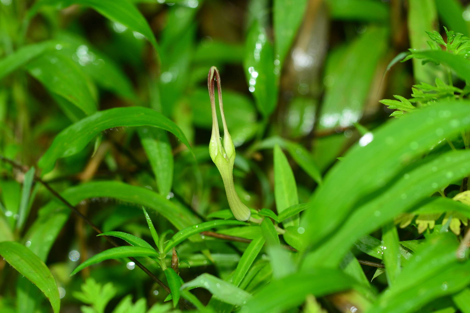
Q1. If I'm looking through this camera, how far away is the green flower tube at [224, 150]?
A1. 13.2 cm

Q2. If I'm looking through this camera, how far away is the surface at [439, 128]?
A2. 10.8 cm

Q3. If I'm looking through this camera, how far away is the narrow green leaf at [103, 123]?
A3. 15.0 cm

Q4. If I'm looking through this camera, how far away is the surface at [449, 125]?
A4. 10.8 cm

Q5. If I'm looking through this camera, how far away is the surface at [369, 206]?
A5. 11.4 cm

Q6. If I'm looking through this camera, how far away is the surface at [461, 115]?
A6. 10.8 cm

